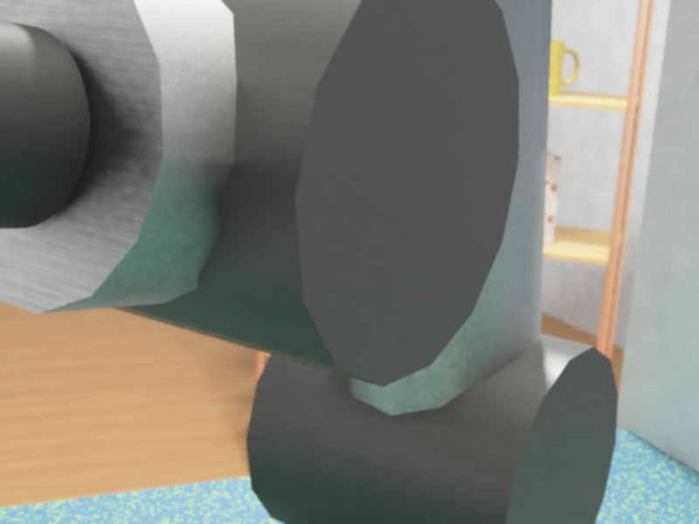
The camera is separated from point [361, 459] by 39.1 centimetres.
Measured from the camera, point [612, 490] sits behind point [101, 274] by 43.5 centimetres.
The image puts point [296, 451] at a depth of 40.6 centimetres.
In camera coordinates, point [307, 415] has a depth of 40.4 centimetres.
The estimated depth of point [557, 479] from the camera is 39.3 centimetres.
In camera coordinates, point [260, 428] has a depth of 41.6 centimetres.
